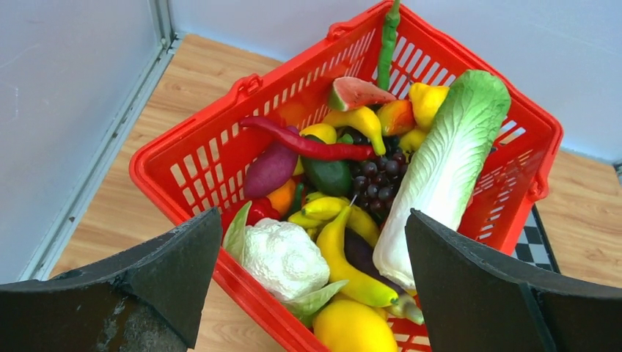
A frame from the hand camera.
After going 12 in forward, am I still short of the red chilli?
1) Yes
2) No
2
Would the gripper have to move left or right to meet the red chilli?
1) left
2) right
2
Looking at the image, how far left or right of the fingertips is the banana @ (364, 289)?
1) 1.9 in right
2) 1.9 in left
1
How far must the jaws travel forward to reach the level of the banana @ (364, 289)?
1) 2.5 in
2) 1.3 in
3) 0.7 in
4) 0.4 in
2
